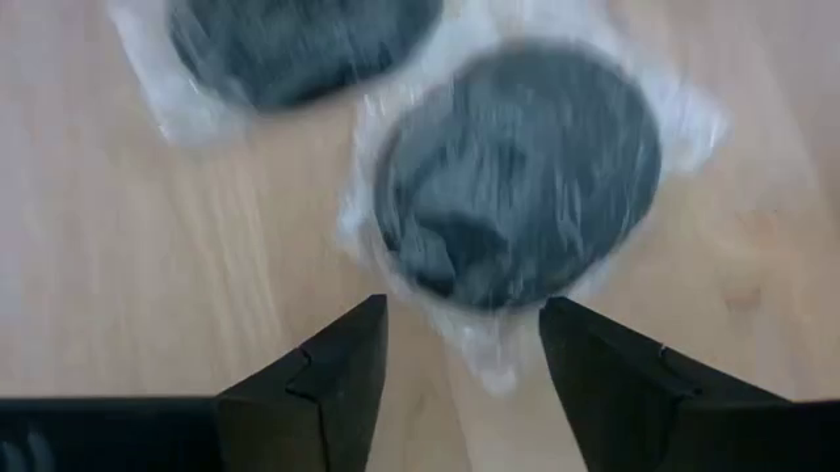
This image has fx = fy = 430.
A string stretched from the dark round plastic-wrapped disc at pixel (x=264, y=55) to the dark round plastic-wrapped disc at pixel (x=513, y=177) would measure 0.097 m.
